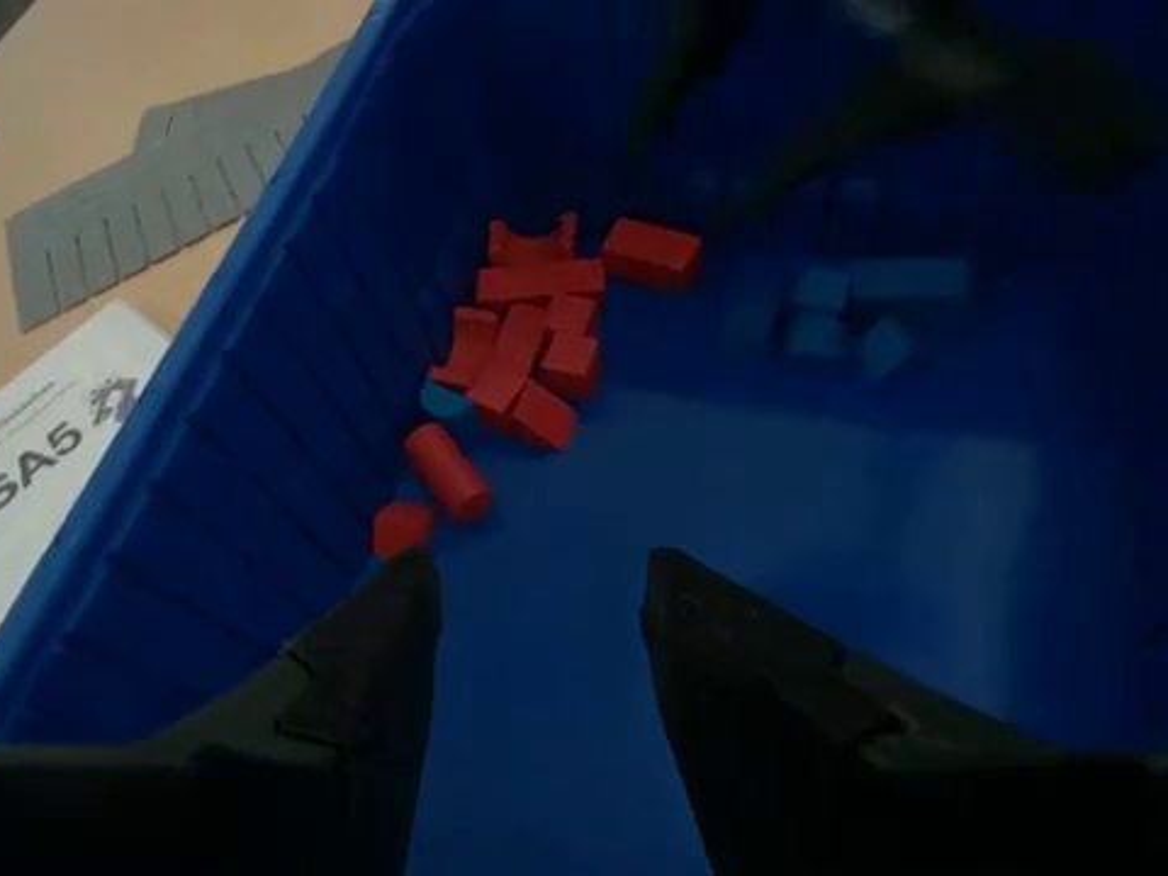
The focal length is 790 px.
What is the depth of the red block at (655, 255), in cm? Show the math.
Physical size: about 6.2 cm
Opposite edges: (604, 243), (696, 266)
Size in pixels = sqrt((696 - 604)^2 + (266 - 243)^2) = 95 px
Distance from the camera = focal length * physical size / size in pixels = 790 * 6.2 / 95 = 51.6 cm
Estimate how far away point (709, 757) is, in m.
0.085
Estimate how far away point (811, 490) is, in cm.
44.2
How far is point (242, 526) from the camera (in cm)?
36.8
